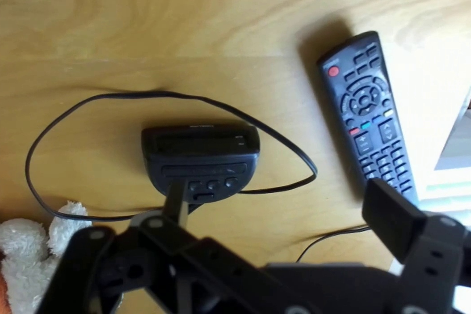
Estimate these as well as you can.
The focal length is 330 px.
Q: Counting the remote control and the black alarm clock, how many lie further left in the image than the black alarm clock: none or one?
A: none
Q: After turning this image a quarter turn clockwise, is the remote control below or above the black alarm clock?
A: below
